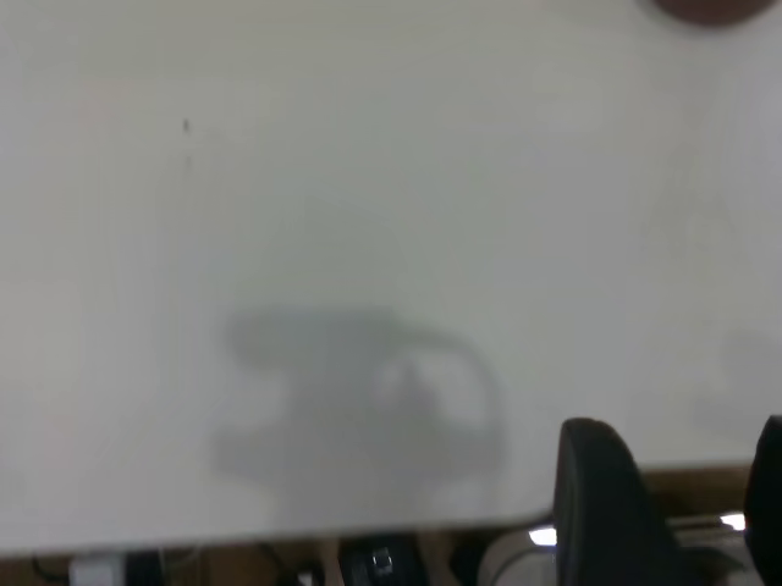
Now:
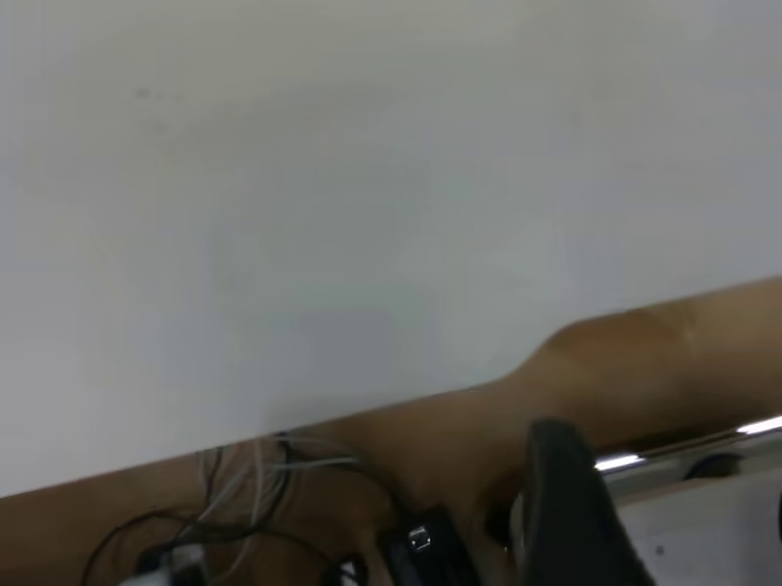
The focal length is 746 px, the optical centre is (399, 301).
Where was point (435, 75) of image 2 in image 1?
[509, 173]
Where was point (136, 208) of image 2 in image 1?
[162, 264]
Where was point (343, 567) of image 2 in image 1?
[301, 578]
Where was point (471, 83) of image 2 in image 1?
[545, 189]
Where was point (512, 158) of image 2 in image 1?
[576, 278]
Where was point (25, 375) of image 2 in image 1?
[14, 428]
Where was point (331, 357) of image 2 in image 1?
[348, 462]
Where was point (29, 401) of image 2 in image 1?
[15, 456]
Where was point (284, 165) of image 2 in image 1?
[330, 243]
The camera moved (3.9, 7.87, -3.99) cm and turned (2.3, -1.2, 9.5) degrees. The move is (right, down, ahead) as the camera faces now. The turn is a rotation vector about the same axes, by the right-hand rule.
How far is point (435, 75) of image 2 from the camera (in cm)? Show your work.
Same point in image 1: (509, 173)
Lens distortion: small
Without the rotation = (509, 173) rotated by (-2.3, 1.2, -9.5) degrees = (504, 186)
Parallax in y = 186 - 75 = 111 px
Pixels from centre = 186 - 301 = -115 px
Depth = (focal length · move down - pixels from centre · move ahead) / parallax = (746 · 7.87 - (-115) · (-3.99)) / 111 = (5871.02 - 458.85) / 111 = 5412.17 / 111 = 48.8 cm
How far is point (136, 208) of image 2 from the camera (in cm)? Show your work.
Same point in image 1: (162, 264)
Lens distortion: small
Without the rotation = (162, 264) rotated by (-2.3, 1.2, -9.5) degrees = (179, 332)
Parallax in y = 332 - 208 = 124 px
Pixels from centre = 332 - 301 = 31 px
Depth = (focal length · move down - pixels from centre · move ahead) / parallax = (746 · 7.87 - 31 · (-3.99)) / 124 = (5871.02 - (-123.69)) / 124 = 5994.71 / 124 = 48.3 cm
